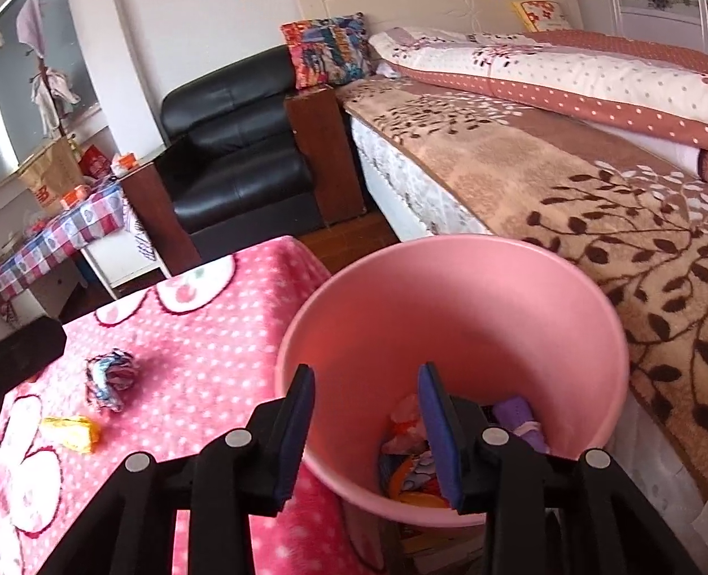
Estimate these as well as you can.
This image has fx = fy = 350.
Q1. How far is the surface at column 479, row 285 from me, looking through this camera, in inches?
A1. I'd say 11.3 in.

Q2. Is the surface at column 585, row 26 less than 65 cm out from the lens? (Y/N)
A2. N

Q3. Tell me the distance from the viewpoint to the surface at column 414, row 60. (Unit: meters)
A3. It's 0.994 m away.

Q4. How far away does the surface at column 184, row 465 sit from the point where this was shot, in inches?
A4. Around 2.9 in.

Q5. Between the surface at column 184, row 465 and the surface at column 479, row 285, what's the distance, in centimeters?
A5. About 26.7 cm, straight-line.

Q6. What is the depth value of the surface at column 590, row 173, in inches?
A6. The depth is 13.0 in.

